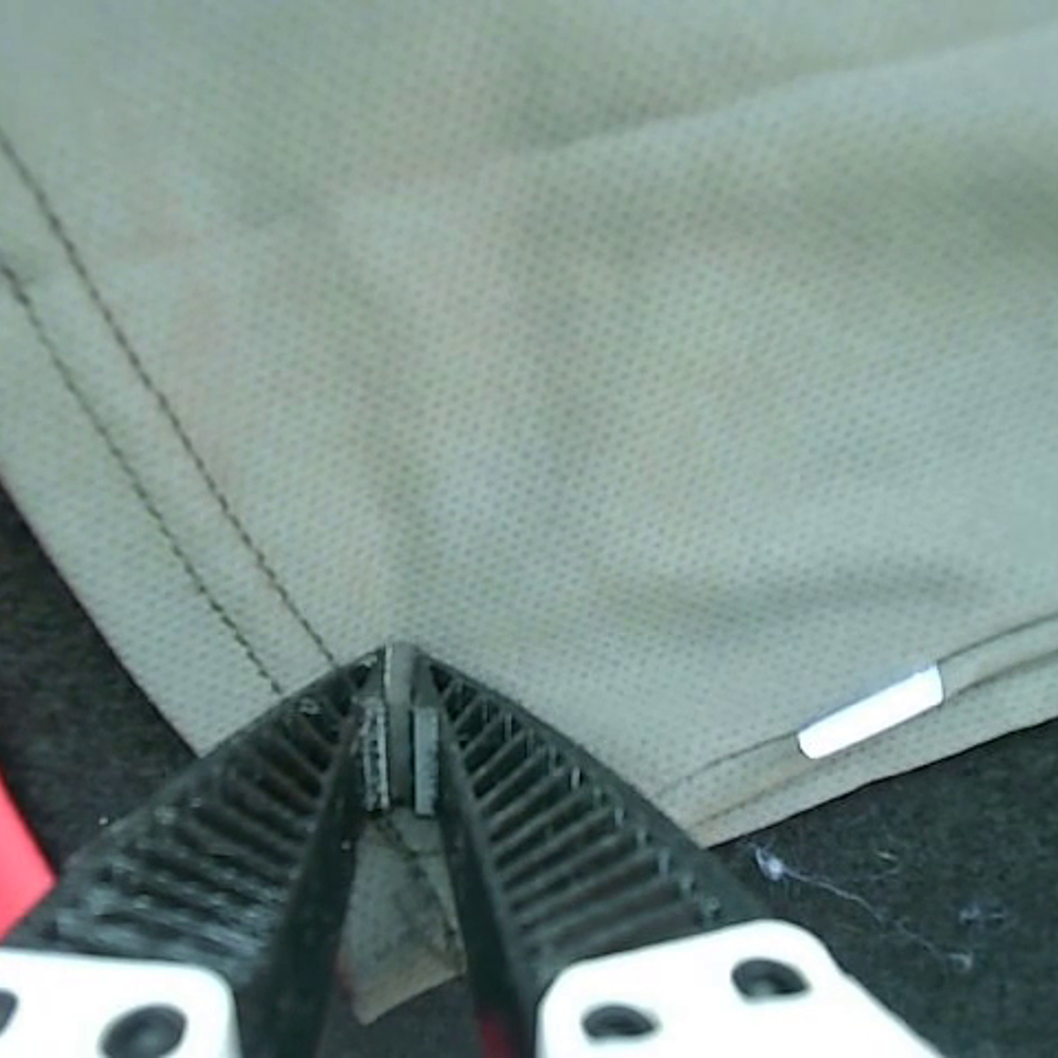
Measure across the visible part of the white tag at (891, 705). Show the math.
Actual size ≈ 2.4 cm
Edge pixels: (800, 749), (942, 682)
Apparent size = √((942 − 800)² + (749 − 682)²) = 157 px
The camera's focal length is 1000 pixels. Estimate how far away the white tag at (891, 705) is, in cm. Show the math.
Depth = focal length × actual size / apparent size = 1000 × 2.4 / 157 = 15.3 cm
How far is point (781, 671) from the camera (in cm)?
15.1
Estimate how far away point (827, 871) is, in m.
0.153
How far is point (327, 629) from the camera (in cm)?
13.9
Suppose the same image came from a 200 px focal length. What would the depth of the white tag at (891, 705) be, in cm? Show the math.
Depth = focal length × actual size / apparent size = 200 × 2.4 / 157 = 3.1 cm
